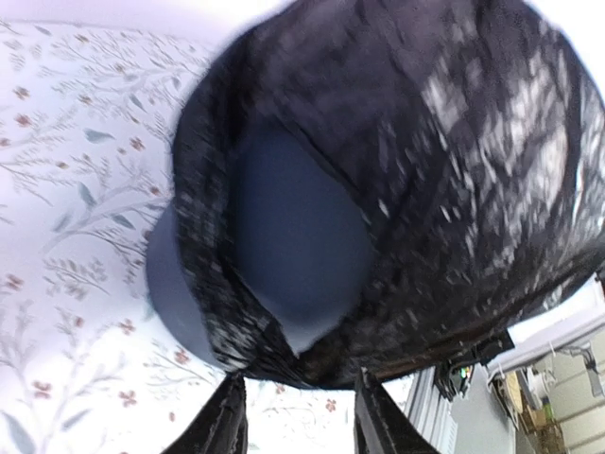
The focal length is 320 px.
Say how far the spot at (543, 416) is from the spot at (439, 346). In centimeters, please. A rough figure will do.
556 cm.
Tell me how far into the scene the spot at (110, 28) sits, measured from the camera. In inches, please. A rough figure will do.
14 in.
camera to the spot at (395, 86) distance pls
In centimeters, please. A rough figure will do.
9 cm.
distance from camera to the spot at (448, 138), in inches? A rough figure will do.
4 in.
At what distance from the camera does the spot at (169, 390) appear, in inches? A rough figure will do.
8 in.
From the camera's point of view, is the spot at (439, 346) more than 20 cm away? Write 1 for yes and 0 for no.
0
